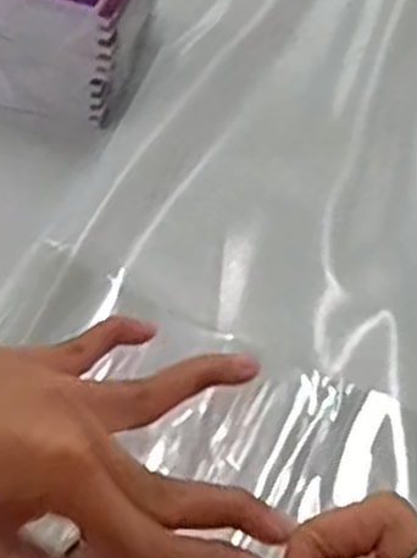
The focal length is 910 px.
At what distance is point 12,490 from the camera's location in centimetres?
26.6

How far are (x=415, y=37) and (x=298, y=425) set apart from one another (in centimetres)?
32.0

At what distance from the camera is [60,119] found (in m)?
0.587

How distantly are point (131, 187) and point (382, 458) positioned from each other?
8.44 inches

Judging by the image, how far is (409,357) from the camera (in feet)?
1.705

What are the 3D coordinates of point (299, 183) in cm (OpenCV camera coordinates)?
(5.6, -6.0, 57.2)

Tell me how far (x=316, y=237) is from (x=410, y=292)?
0.062 m

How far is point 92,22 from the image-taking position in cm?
50.8

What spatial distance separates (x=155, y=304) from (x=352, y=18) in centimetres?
28.0

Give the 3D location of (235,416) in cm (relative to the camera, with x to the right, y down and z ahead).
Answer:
(1.3, 7.1, 49.2)

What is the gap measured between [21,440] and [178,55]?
0.433 meters

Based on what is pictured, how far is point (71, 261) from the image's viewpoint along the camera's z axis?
0.522m

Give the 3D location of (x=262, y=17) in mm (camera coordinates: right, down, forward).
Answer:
(41, -196, 670)

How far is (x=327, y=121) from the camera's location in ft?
1.985

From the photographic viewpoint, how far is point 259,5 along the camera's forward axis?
0.681 metres

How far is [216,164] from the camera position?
0.565 meters

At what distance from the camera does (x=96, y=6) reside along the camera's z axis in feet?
1.649
